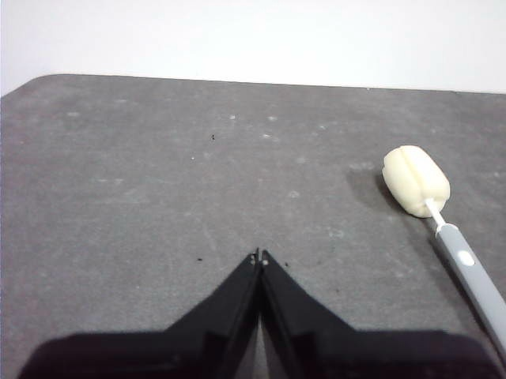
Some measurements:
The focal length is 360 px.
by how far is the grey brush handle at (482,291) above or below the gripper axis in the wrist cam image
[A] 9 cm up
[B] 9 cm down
[B] 9 cm down
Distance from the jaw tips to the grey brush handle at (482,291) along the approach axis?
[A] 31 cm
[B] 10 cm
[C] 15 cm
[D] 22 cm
[B] 10 cm
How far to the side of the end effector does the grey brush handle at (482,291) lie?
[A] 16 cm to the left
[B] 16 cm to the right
[B] 16 cm to the right
